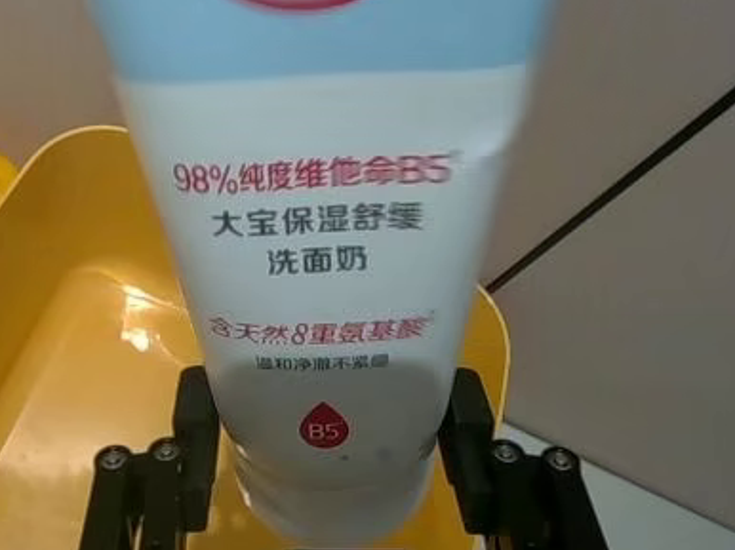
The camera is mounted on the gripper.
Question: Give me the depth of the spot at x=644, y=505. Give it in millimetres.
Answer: Approximately 430 mm.

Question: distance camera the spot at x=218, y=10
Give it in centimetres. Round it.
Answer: Approximately 7 cm.

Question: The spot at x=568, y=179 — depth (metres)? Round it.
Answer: Approximately 0.25 m.

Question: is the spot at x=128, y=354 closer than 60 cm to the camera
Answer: Yes.

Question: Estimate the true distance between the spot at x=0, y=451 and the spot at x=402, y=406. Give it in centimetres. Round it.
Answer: Approximately 27 cm.

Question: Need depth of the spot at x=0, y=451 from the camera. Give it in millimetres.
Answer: Approximately 330 mm.

